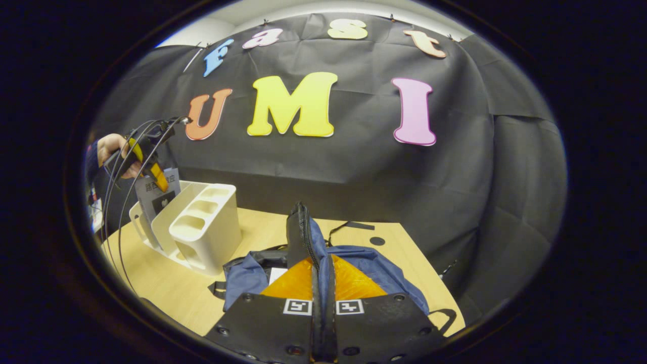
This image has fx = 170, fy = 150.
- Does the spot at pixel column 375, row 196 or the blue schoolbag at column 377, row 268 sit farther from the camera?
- The spot at pixel column 375, row 196 is farther.
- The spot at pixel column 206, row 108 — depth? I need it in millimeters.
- 599 millimeters, roughly.
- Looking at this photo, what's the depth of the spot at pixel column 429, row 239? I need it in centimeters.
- 62.2 centimeters, roughly.
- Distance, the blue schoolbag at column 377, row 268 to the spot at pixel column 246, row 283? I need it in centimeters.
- Looks like 31.7 centimeters.
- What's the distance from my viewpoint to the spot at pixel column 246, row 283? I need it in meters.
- Somewhere near 0.308 meters.
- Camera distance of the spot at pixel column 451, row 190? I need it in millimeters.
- I'd estimate 521 millimeters.
